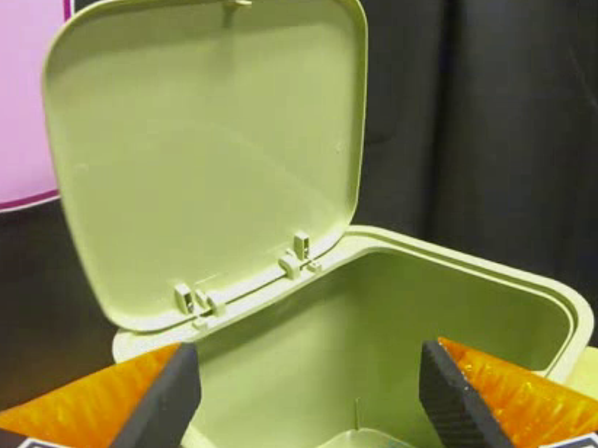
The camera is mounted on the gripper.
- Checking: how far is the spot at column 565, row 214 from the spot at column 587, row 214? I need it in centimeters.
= 4.3
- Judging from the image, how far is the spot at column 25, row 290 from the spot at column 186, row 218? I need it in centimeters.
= 24.0
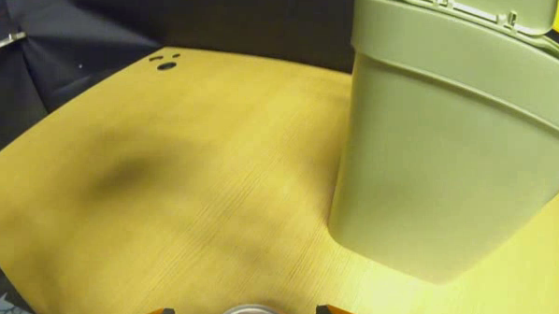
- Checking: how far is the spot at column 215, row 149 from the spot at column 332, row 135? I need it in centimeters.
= 17.9
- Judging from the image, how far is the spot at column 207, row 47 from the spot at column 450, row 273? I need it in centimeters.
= 81.3
